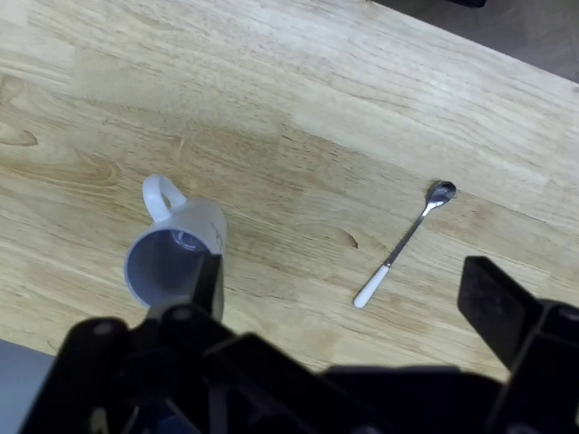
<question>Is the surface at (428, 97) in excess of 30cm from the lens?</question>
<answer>yes</answer>
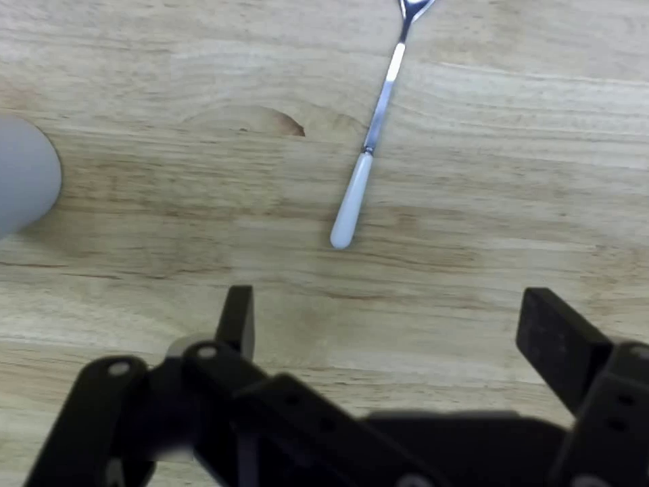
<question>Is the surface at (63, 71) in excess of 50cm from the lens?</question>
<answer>no</answer>
